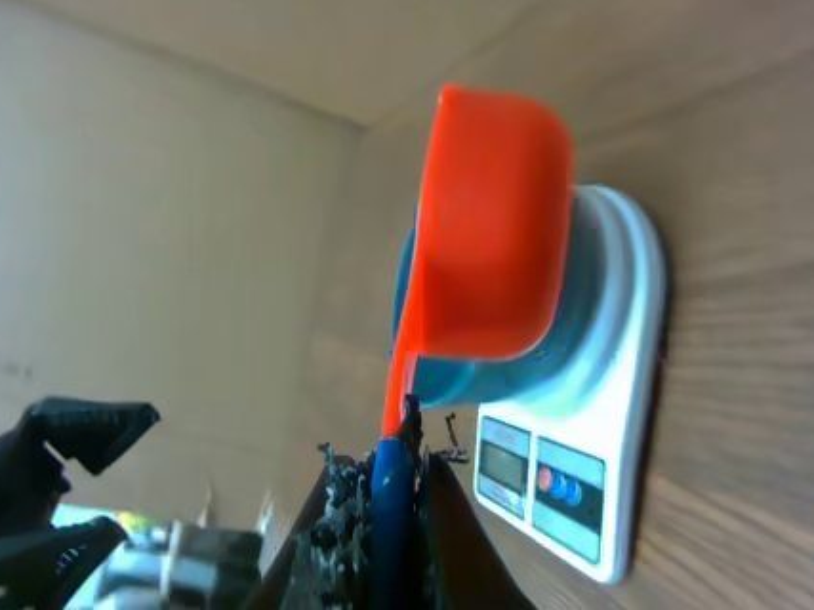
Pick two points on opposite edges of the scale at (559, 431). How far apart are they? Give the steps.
Physical size ≈ 21.4 cm
Edge pixels: (545, 545), (596, 186)
Size in the image = √((596 − 545)² + (545 − 186)²) = 363 px
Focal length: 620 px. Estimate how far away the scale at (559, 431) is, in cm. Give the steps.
Distance = focal length × physical size / size in the image = 620 × 21.4 / 363 = 36.6 cm
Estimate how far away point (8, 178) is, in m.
0.921
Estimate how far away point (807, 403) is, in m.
0.255
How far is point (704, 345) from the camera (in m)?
0.311
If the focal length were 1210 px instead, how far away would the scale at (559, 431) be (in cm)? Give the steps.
Distance = focal length × physical size / size in the image = 1210 × 21.4 / 363 = 71.3 cm
